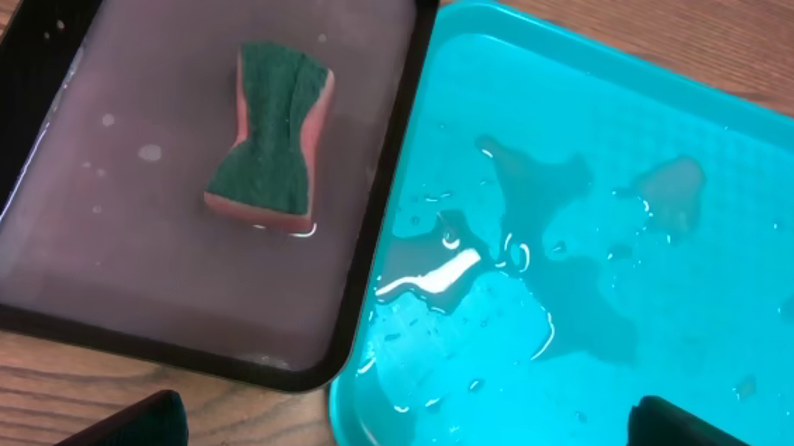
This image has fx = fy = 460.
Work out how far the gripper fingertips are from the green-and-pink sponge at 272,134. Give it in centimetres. 18.0
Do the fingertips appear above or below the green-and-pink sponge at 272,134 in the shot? below
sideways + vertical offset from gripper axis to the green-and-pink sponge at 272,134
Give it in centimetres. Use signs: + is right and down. -6.9, -2.5
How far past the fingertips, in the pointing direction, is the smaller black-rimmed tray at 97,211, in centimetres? 14.6
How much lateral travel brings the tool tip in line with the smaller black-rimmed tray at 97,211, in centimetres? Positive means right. -15.8
